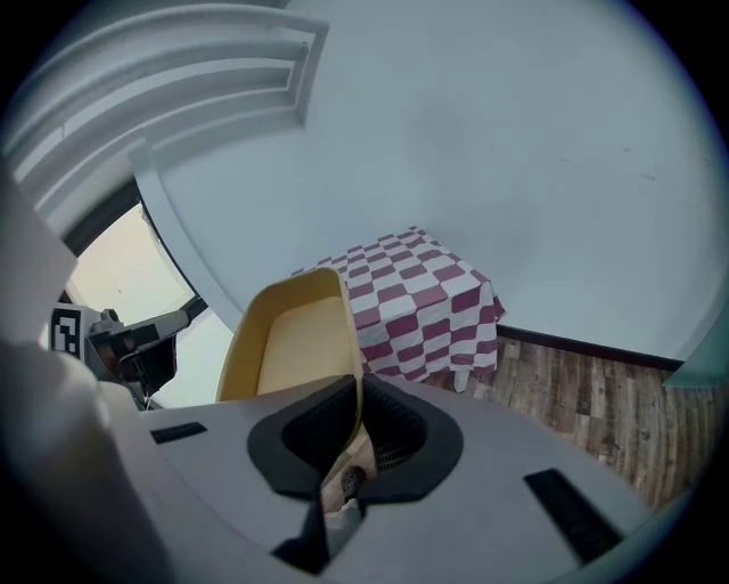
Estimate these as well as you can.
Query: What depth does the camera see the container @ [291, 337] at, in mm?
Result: 174 mm
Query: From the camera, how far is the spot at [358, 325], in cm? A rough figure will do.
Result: 43 cm
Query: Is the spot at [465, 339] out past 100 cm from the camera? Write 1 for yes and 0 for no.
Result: 0
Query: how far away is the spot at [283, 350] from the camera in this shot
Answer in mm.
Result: 165 mm
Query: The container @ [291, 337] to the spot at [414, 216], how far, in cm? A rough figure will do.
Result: 87 cm
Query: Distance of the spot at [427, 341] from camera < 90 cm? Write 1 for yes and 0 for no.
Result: 1
